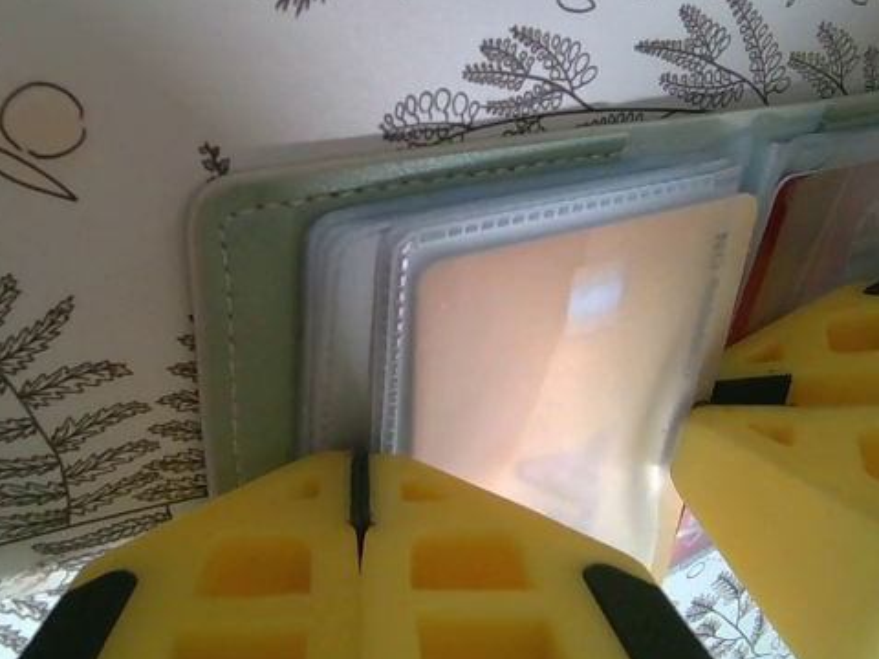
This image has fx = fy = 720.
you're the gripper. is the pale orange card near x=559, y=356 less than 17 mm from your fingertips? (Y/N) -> N
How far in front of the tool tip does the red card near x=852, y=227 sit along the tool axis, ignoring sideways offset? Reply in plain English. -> The forward offset of the red card near x=852, y=227 from the gripper's fingertips along the tool axis is 4.4 cm.
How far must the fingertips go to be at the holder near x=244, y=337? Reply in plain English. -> The gap between the jaw tips and the holder near x=244, y=337 is about 2.8 cm.
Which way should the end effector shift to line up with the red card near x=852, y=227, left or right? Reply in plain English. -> Measured against the claw, the red card near x=852, y=227 lies right.
